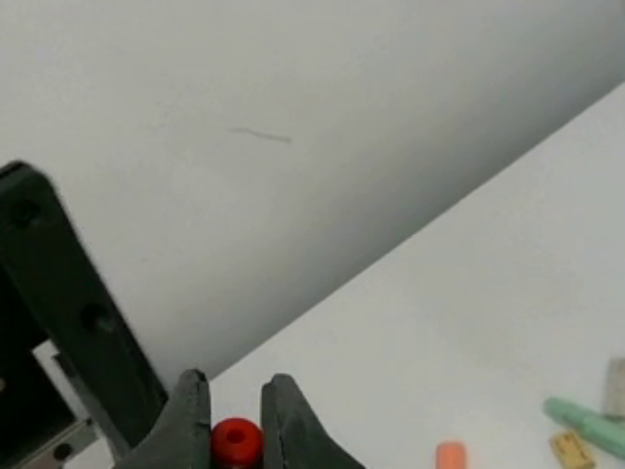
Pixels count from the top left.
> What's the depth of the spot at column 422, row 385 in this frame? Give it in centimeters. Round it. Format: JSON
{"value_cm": 72}
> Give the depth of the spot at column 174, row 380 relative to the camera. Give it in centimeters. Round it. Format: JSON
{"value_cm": 94}
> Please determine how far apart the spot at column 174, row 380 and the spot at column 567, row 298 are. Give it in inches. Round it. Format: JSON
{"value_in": 19}
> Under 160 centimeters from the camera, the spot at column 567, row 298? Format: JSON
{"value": true}
